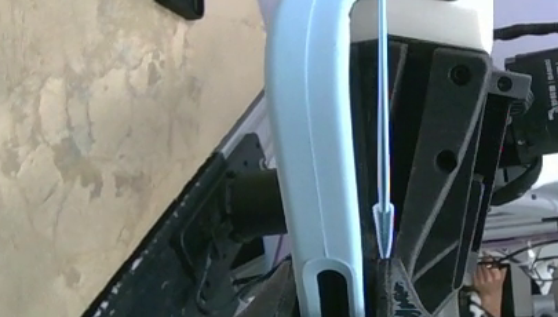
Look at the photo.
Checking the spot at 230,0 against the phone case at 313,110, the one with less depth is the phone case at 313,110.
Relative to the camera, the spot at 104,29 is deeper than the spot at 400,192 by 10 in.
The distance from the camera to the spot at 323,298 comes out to 4 in.
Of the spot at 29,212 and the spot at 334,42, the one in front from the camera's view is the spot at 334,42.
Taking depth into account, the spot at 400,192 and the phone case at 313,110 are 5 in apart.
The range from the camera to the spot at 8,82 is 14 in.
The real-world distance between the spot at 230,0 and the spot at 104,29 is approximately 9 in.
